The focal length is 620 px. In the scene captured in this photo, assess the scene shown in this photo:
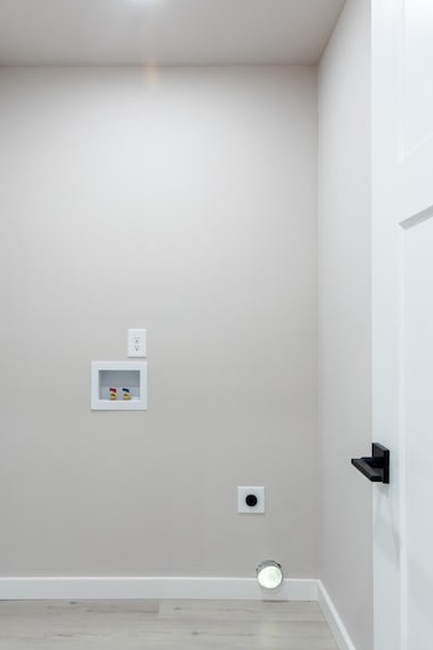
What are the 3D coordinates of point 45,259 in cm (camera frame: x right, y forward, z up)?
(-79, 284, 30)

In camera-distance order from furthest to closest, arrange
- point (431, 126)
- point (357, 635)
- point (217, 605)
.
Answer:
point (217, 605) → point (357, 635) → point (431, 126)

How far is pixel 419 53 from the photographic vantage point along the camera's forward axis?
1.13 meters

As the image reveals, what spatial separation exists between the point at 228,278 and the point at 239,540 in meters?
1.20

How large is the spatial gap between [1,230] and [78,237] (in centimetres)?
36

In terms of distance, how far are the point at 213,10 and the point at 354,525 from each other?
1.98 meters

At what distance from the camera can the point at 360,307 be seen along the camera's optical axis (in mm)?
2149

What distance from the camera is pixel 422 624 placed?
1.04 meters

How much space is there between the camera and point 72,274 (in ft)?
9.31

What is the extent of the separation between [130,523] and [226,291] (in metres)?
1.16

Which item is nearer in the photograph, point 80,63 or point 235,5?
point 235,5

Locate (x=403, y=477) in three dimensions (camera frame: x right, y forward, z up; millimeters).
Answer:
(345, 1140, -284)

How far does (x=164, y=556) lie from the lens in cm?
276

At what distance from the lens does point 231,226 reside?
9.42 feet

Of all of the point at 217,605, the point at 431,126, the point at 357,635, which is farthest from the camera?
the point at 217,605

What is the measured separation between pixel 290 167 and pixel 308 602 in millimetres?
1973

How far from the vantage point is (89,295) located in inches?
111

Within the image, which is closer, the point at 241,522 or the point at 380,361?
the point at 380,361

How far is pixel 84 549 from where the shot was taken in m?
2.75

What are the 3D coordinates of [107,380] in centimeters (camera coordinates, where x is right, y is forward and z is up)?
(-51, 282, -26)

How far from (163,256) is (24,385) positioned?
0.87 meters

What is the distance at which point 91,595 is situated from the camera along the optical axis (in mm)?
2724
